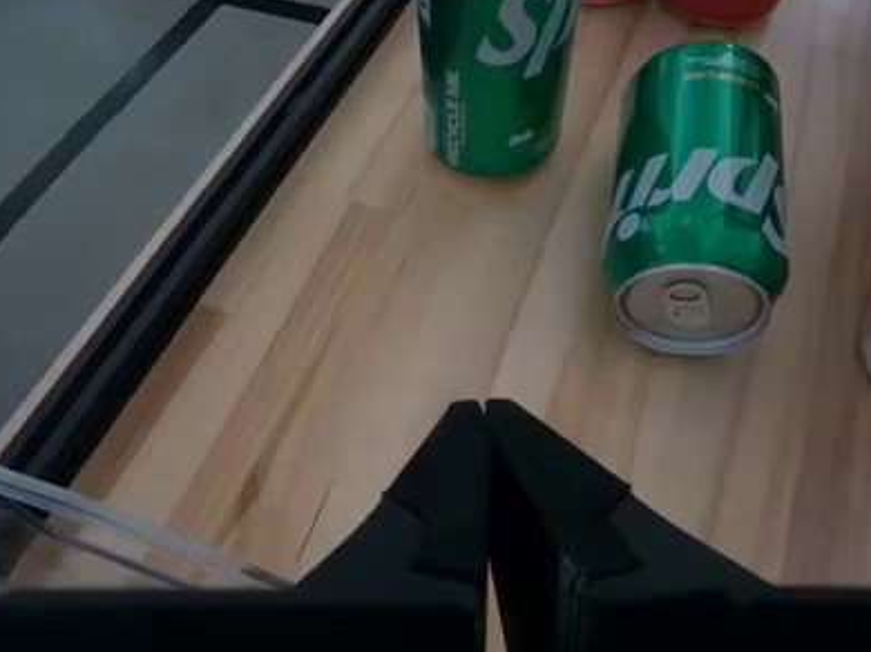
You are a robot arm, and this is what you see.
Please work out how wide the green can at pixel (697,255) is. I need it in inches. Something like 2.3 inches.
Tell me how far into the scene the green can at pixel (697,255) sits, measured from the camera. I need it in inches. Around 9.6 inches.
